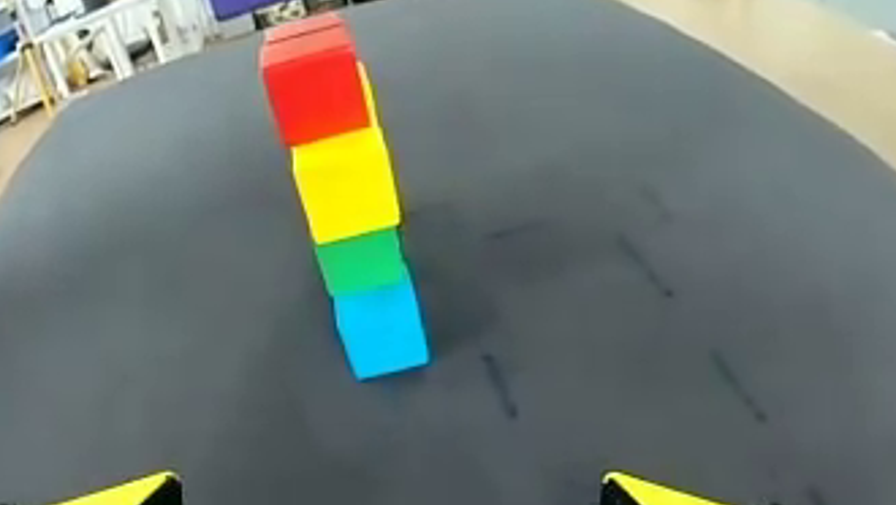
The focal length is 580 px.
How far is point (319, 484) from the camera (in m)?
0.190
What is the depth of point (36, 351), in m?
0.271
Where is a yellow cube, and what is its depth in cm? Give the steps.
Location: (343, 172)
Edges: (333, 139), (361, 236)
Size in pixels = √((361 - 333)² + (236 - 139)²) = 101 px
True size ≈ 3.3 cm
Depth = focal length · true size / size in pixels = 580 · 3.3 / 101 = 19.0 cm
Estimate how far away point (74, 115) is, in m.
0.593
